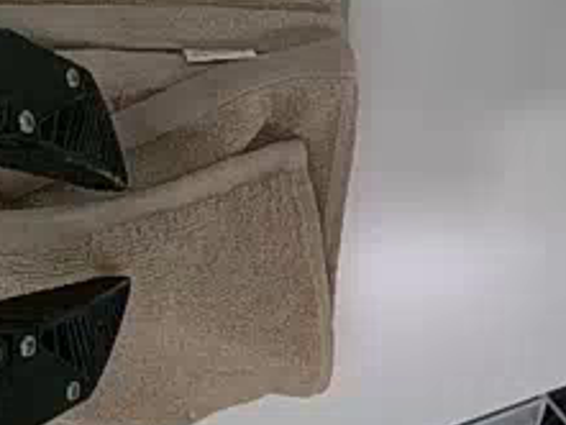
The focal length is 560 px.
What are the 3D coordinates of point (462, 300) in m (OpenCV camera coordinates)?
(0.125, 0.062, 0.380)

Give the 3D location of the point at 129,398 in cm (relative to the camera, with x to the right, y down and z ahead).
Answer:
(-7.7, 9.4, 28.2)

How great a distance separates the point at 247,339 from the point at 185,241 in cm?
6.4

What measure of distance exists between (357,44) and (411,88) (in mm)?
41

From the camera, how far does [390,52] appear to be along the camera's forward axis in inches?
11.09

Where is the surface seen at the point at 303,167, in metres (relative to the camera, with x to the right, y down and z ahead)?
(0.010, -0.021, 0.260)

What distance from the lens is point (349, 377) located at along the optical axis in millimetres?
376

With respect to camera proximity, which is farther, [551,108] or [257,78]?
[551,108]

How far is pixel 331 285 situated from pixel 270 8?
0.455 feet

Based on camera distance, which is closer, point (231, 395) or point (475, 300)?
point (231, 395)

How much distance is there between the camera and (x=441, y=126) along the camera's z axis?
1.022ft

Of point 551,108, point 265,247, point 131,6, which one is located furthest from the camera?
point 551,108

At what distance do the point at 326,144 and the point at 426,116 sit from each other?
0.253 ft

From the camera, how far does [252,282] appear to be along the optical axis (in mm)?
275

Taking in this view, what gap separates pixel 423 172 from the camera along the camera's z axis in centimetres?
32.1

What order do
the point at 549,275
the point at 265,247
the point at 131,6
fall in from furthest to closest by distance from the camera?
the point at 549,275 > the point at 265,247 > the point at 131,6

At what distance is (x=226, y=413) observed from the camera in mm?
354

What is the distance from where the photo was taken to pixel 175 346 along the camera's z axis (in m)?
0.273

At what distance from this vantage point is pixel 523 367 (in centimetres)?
44.0

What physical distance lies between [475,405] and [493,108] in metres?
0.253

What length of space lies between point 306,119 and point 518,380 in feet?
1.062

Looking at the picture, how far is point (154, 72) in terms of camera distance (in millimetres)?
231
